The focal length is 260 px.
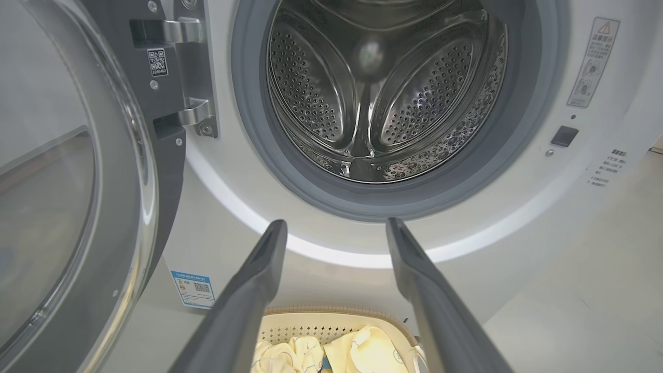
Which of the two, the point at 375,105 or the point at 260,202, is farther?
the point at 375,105

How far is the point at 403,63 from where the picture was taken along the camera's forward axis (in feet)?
1.514

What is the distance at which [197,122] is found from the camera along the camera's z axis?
0.231 m

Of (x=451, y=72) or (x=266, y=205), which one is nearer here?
(x=266, y=205)

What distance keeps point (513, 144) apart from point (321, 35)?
355mm

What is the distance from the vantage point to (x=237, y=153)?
275mm

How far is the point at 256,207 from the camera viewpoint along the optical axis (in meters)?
0.319

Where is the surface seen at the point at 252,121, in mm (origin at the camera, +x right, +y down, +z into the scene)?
(-78, -65, 251)

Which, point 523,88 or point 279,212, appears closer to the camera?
point 523,88

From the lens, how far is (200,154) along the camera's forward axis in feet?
0.890

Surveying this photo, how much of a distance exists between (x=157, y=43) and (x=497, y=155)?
32.4cm

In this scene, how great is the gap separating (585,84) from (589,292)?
2.221 ft

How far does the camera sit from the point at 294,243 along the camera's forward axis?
35.7cm

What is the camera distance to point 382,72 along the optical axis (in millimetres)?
475

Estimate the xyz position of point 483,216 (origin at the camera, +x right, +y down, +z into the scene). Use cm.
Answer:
(18.9, 3.6, 31.5)

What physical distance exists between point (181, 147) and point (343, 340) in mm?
325

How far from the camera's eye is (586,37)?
197 millimetres

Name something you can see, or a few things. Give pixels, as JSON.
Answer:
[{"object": "washing machine door", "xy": [77, 181]}]
